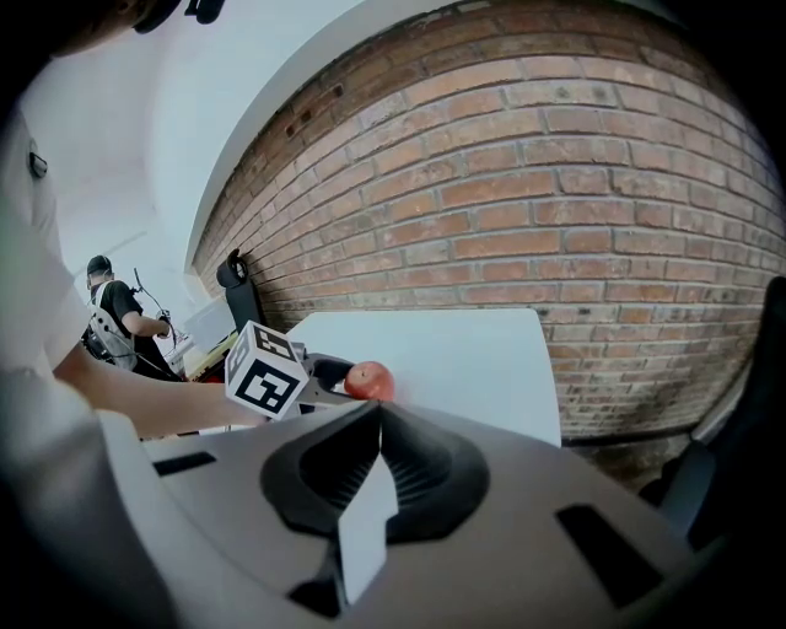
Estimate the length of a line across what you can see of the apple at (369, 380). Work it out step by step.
Actual size ≈ 7.6 cm
Opposite edges: (344, 378), (393, 382)
Size in pixels = √((393 - 344)² + (382 - 378)²) = 49 px
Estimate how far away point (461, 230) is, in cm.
37.0
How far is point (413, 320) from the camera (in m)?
0.50
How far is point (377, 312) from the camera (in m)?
0.60
